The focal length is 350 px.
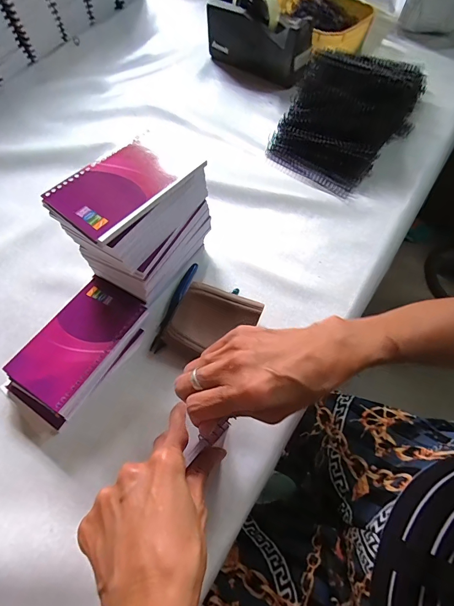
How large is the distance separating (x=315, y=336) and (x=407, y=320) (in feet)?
0.311

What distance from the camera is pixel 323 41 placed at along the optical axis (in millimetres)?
640

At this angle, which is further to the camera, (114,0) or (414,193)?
(114,0)

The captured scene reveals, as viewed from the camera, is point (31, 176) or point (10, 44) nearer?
point (31, 176)

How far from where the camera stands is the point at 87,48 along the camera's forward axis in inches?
30.74

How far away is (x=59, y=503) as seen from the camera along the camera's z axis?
31.1 centimetres

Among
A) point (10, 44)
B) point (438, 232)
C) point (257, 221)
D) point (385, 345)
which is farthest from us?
point (438, 232)

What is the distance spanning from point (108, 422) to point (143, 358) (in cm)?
7.4

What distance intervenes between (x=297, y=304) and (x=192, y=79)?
55.5 centimetres

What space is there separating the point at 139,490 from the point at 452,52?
3.194ft

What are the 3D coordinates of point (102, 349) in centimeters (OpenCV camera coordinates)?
(-12.6, 4.7, 35.1)

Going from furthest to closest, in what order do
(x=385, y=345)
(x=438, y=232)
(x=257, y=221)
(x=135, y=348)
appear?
(x=438, y=232) → (x=257, y=221) → (x=135, y=348) → (x=385, y=345)

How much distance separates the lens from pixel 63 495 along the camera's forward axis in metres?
0.314

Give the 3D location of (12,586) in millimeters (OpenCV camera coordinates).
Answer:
(-170, 224, 275)

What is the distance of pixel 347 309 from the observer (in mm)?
409

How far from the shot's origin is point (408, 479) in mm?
369

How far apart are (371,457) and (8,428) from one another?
0.426 metres

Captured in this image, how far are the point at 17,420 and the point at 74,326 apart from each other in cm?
10.7

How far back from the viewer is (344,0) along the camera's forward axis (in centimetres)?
69.8

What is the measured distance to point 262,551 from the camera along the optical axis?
1.456ft

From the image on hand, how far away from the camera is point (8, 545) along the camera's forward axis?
0.954 ft

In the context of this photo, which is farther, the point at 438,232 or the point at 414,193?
the point at 438,232

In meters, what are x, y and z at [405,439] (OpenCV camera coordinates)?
(0.236, 0.179, 0.458)
